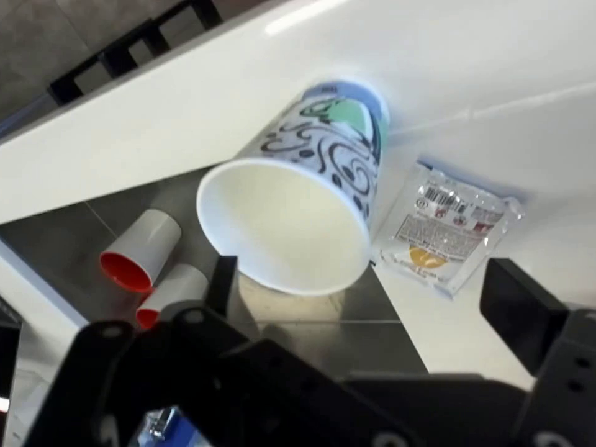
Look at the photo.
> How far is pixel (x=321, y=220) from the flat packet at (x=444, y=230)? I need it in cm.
Straight-line distance, pixel (x=321, y=220) to the flat packet at (x=444, y=230): 13.6 centimeters.
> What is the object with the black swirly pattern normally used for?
Holding drinks
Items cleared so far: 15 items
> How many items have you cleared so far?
I have cleared 15 items so far.
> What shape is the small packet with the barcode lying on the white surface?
Roughly rectangular
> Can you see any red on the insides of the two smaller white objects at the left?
Yes, the insides of both are red.
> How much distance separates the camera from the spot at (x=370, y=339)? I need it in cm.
The camera sees the spot at (x=370, y=339) at a depth of 71.8 centimeters.
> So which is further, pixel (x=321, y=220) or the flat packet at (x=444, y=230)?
Measured from the camera, the farther of pixel (x=321, y=220) and the flat packet at (x=444, y=230) is the flat packet at (x=444, y=230).
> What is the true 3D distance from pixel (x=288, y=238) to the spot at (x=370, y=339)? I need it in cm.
The vector from pixel (x=288, y=238) to the spot at (x=370, y=339) has a length of 53.5 centimeters.
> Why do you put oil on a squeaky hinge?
Oil reduces the friction between the moving parts, which stops the squeaking.
